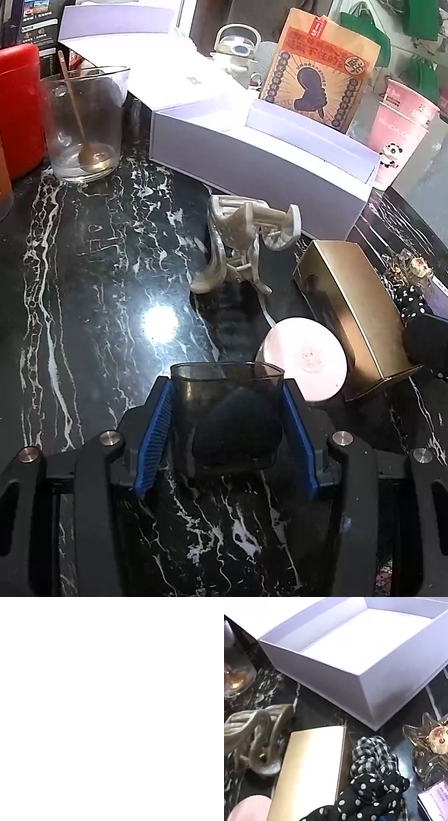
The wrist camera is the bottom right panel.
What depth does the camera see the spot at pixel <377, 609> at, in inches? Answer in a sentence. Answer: The camera is separated from the spot at pixel <377, 609> by 15.5 inches.
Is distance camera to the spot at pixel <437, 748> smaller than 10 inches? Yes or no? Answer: yes
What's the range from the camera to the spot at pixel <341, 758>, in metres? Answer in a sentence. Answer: Seen from the camera, the spot at pixel <341, 758> lies at a depth of 0.147 metres.
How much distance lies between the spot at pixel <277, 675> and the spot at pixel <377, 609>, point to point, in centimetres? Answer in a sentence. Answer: The distance separating the spot at pixel <277, 675> and the spot at pixel <377, 609> is roughly 22.0 centimetres.
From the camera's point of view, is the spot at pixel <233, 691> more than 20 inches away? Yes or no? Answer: no
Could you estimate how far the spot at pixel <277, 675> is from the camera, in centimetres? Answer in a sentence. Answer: The spot at pixel <277, 675> is at a depth of 34.1 centimetres.
